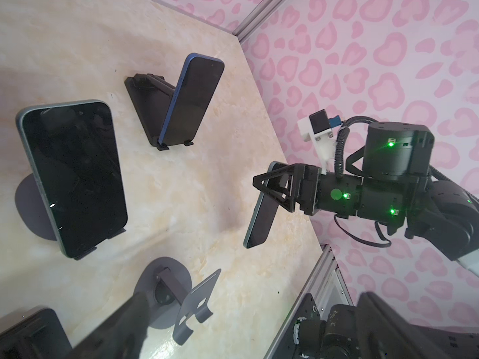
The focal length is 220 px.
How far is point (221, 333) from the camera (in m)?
0.36
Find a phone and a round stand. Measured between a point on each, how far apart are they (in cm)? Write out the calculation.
Phone: pixel (68, 135), depth ≈ 19.5 cm
Round stand: pixel (28, 200), depth ≈ 23.8 cm
Offset across the image ≈ 9.7 cm
Depth offset = 23.8 − 19.5 = 4.3 cm
Distance = √(offset across the image² + depth offset²) = √(9.7² + 4.3²) = 10.6 cm
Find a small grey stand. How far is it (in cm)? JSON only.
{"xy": [165, 284], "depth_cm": 29.6}
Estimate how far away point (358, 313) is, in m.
0.10
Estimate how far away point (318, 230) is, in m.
0.78
